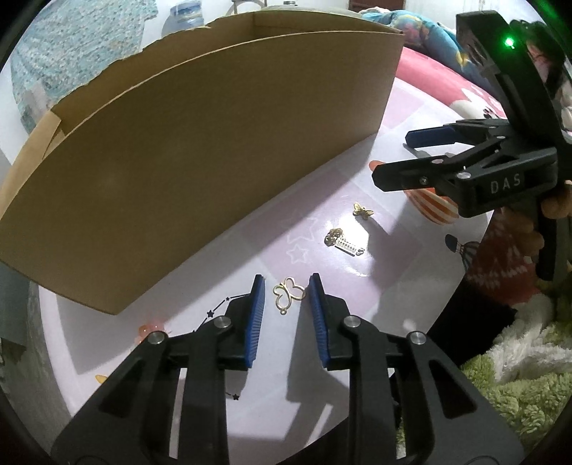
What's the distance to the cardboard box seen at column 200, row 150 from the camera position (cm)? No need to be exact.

About 8 centimetres.

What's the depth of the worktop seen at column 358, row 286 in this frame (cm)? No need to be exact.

The worktop seen at column 358, row 286 sits about 13 centimetres away.

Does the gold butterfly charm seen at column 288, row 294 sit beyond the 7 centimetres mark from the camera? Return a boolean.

true

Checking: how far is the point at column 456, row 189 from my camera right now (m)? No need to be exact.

0.07 metres, roughly.

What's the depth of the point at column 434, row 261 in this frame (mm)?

132 millimetres.

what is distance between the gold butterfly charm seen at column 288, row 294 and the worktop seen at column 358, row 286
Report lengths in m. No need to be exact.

They're about 0.04 metres apart.

